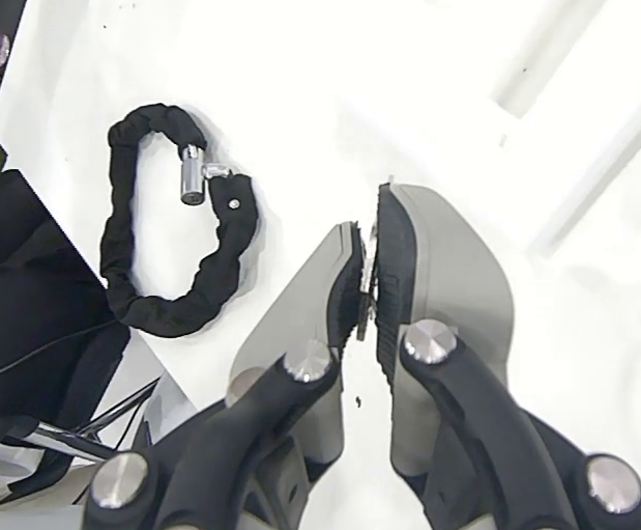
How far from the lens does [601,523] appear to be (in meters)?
0.067

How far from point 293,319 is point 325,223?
0.266 metres

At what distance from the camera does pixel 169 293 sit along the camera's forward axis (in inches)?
18.60

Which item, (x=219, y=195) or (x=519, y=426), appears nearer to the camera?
(x=519, y=426)

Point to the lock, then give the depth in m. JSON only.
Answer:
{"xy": [177, 276], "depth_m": 0.464}

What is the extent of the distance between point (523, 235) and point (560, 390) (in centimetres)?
9.8

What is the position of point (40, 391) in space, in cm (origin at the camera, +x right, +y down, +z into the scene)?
(-38.8, 17.5, 73.9)

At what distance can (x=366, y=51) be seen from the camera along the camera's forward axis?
292 millimetres

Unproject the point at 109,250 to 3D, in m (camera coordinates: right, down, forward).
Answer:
(-0.200, -0.013, 0.489)

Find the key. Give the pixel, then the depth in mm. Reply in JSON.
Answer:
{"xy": [365, 302], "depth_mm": 116}

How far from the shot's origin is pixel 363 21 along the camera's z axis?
11.56 inches

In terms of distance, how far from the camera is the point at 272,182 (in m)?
0.391

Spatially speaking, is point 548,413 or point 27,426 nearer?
point 548,413

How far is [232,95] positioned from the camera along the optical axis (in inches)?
16.25

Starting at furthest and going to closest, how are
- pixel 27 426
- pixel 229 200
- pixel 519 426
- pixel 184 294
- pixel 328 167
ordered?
pixel 27 426
pixel 184 294
pixel 229 200
pixel 328 167
pixel 519 426

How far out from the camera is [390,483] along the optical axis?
0.339m

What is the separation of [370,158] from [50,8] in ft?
1.553

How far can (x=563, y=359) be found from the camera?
26.5 cm

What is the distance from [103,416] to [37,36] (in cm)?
59.8
